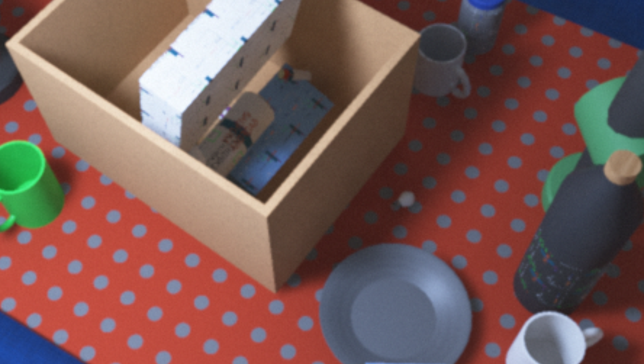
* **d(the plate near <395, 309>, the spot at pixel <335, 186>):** 175 mm.
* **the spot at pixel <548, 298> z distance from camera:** 1031 mm.
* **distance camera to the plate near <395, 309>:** 1085 mm.
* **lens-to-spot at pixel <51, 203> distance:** 1121 mm.
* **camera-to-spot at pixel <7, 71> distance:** 1228 mm.
